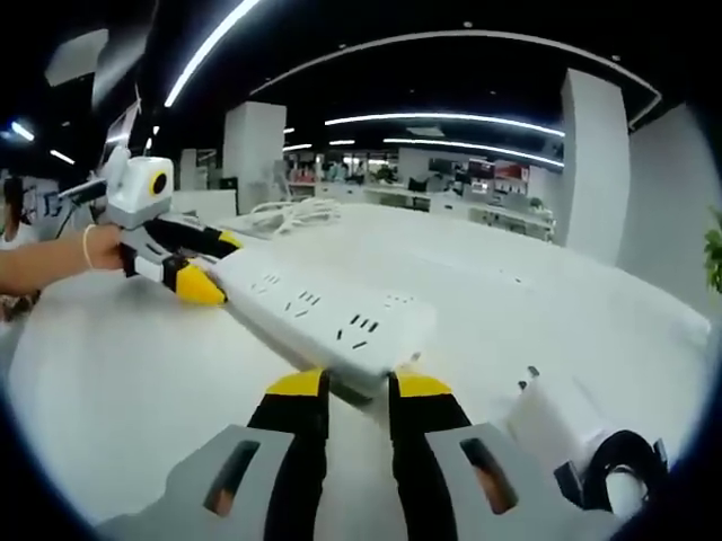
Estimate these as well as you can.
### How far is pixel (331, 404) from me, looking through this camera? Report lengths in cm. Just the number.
11.1

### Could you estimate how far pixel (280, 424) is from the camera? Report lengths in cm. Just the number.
6.4

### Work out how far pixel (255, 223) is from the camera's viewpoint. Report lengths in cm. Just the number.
45.7

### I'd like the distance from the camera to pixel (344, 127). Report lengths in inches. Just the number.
178.5

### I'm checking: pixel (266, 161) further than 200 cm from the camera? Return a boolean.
true

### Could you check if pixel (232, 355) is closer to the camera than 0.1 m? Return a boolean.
false

